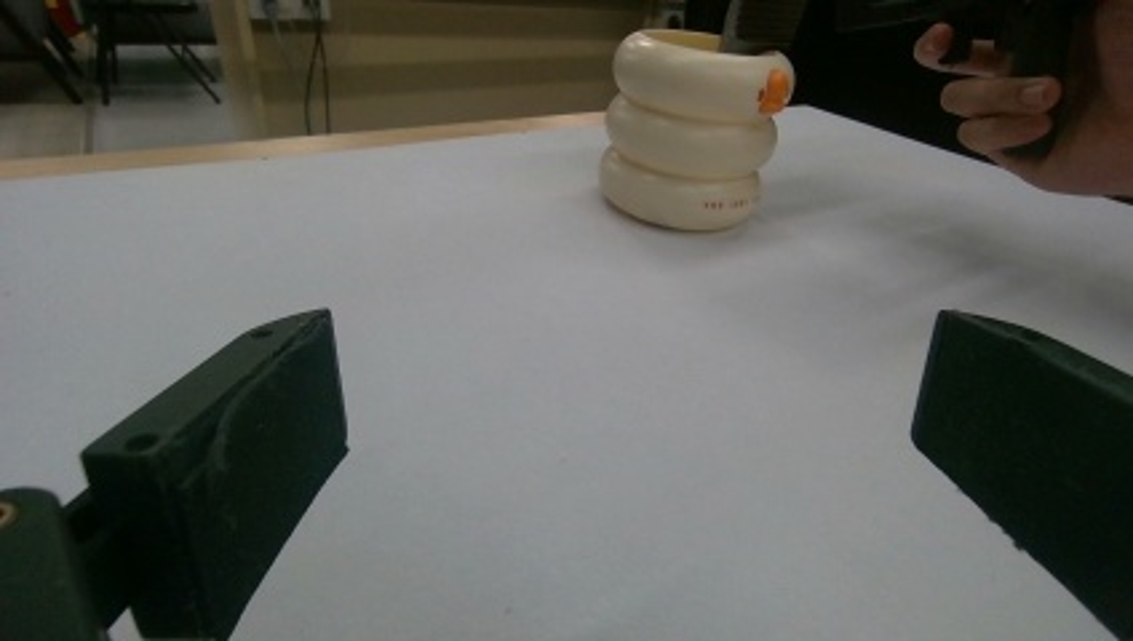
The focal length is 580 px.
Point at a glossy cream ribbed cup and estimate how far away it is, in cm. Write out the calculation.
Position in the image: (690, 126)
Edges: (611, 108), (770, 154)
Size in pixels = √((770 − 611)² + (154 − 108)²) = 166 px
Actual size ≈ 9.4 cm
Distance = focal length × actual size / size in pixels = 580 × 9.4 / 166 = 32.8 cm
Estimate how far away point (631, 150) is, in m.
0.334
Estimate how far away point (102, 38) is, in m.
2.829
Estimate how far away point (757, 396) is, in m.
0.226
